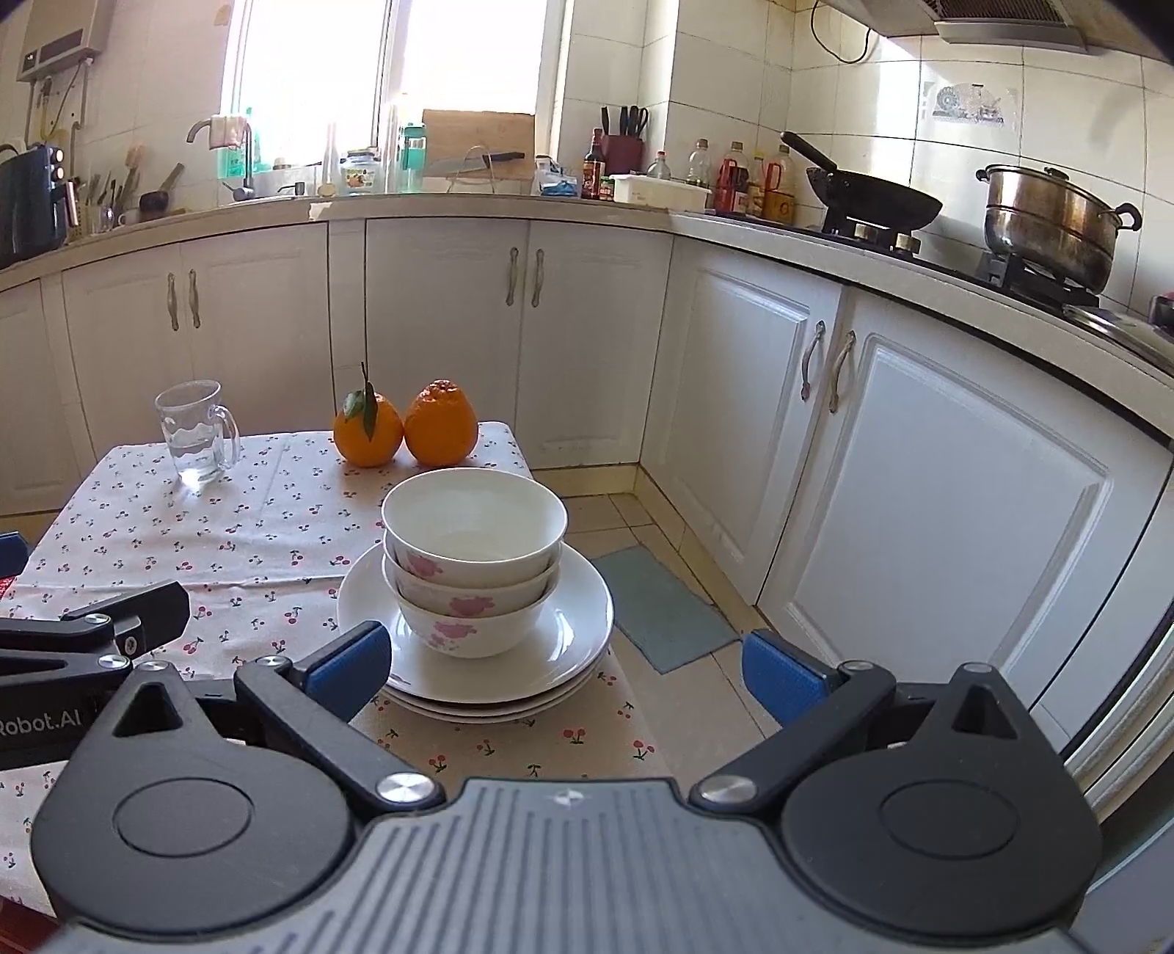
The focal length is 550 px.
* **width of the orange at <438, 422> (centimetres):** 8.2
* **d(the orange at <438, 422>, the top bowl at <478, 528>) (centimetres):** 24.8
